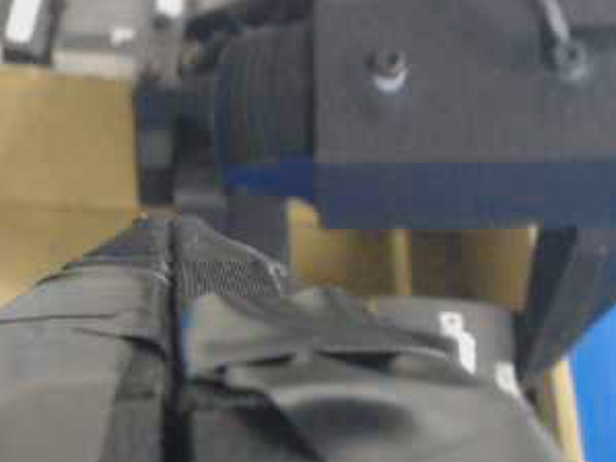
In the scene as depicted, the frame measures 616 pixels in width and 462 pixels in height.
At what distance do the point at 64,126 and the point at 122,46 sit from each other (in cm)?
3.9

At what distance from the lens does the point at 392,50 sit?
0.978ft

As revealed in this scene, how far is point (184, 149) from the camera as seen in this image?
0.373m

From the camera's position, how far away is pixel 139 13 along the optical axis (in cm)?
51.4

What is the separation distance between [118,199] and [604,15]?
26.6 centimetres

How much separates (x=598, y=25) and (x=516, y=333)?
0.127m

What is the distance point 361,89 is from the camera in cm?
29.8

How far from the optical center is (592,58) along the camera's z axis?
293mm

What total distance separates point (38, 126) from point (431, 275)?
16.2cm

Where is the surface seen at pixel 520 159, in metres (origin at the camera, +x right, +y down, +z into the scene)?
(0.046, -0.015, 0.289)

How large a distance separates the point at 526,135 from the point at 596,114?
0.016 metres

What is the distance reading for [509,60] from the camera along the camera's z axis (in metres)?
0.296

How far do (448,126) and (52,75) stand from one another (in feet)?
0.727

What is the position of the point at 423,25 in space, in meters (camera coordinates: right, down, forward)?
(0.026, -0.047, 0.301)

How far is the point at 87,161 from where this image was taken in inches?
19.83

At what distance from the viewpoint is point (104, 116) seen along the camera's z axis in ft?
1.598

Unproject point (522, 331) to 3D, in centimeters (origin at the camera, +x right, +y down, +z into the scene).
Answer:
(6.3, 2.9, 39.3)

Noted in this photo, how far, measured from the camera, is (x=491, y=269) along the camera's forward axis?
1.602ft
